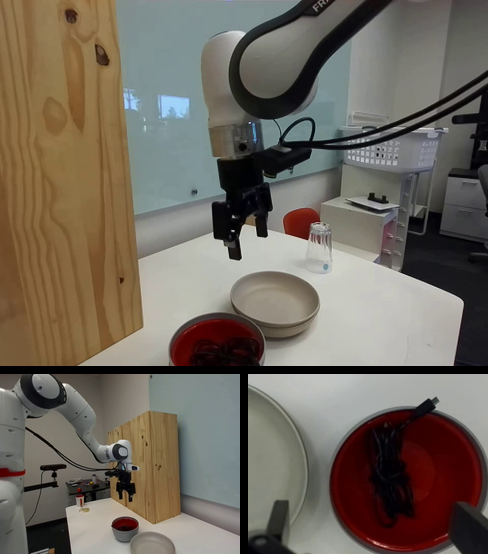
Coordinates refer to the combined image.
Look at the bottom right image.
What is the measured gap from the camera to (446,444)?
0.36 meters

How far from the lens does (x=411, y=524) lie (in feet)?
1.28

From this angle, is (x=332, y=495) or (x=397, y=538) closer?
(x=332, y=495)

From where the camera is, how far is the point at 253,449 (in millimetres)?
384

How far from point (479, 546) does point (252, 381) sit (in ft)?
1.12

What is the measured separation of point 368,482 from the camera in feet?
1.23

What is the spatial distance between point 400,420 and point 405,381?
86mm

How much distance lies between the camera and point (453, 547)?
444mm

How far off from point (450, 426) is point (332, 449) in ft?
0.49

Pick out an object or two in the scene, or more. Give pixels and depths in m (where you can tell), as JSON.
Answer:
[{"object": "black cable", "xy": [391, 477]}, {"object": "orange bowl", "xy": [449, 473], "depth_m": 0.384}]

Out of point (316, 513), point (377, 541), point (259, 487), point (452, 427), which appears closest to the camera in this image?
point (452, 427)

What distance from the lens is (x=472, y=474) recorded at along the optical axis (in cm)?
35.4

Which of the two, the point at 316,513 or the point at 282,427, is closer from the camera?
the point at 282,427

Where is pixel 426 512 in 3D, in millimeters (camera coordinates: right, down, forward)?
(71, 61, 394)

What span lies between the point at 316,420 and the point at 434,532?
0.663 feet

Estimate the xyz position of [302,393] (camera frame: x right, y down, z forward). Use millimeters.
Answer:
(-84, -91, 387)

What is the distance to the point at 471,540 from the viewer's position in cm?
14.8

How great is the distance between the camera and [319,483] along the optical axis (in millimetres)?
412
